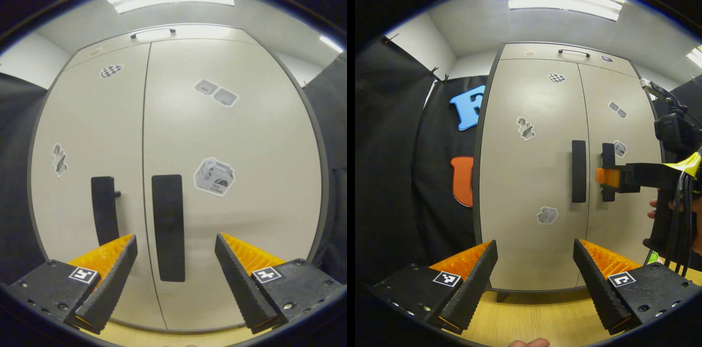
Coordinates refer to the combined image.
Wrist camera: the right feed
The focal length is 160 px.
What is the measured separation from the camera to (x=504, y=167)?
1.086 feet

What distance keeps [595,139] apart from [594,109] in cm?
9.2

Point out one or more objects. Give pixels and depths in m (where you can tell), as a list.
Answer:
- slim handle (574, 51)
- beige double-door shoe cabinet (532, 144): 0.334 m

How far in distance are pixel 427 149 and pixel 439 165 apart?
0.13 meters

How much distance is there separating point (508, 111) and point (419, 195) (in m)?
0.72

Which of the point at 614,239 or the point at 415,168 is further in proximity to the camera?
the point at 415,168

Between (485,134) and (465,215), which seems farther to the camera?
(465,215)

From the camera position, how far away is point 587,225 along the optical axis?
0.33m

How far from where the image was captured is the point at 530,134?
33.6cm

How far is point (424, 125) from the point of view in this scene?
71.3 cm

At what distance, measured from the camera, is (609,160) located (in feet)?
0.97

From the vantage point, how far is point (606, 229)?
1.058ft

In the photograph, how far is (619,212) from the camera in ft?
1.06

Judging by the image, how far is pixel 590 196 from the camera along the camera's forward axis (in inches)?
12.87

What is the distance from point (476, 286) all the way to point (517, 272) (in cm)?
31.8

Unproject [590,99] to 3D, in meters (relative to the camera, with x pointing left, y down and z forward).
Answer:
(-0.157, -0.224, 0.338)

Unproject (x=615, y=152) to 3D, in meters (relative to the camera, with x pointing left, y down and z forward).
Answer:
(-0.211, -0.059, 0.328)
